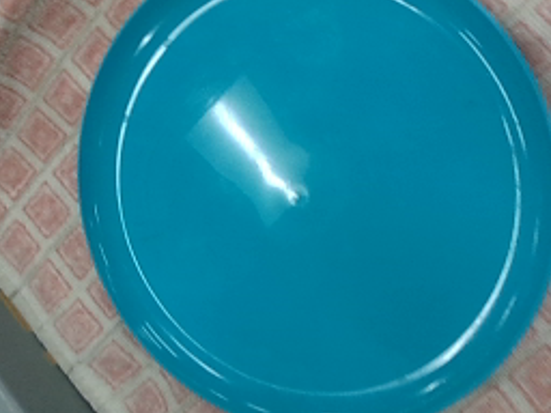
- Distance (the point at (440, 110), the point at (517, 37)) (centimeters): 3.2
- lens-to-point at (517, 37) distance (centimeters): 21.3
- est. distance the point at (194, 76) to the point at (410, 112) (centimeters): 8.2
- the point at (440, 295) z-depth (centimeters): 23.1
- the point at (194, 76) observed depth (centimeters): 25.0
